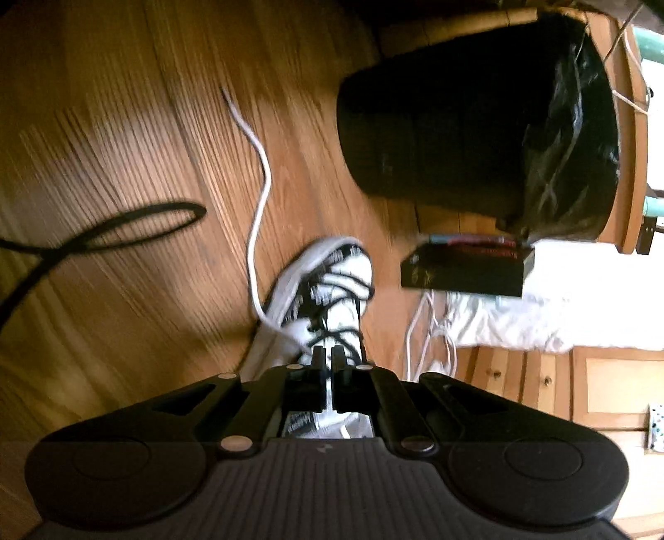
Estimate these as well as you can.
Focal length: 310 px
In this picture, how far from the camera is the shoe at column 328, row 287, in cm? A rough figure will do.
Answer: 25 centimeters
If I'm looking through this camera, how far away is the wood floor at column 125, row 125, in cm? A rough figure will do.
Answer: 14 centimeters
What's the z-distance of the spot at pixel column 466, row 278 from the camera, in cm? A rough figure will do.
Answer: 47 centimeters
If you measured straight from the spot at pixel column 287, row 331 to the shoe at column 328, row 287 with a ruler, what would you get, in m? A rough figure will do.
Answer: 0.05 meters
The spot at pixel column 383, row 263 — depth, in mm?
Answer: 470 millimeters
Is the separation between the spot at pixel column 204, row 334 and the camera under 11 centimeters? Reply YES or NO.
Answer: NO
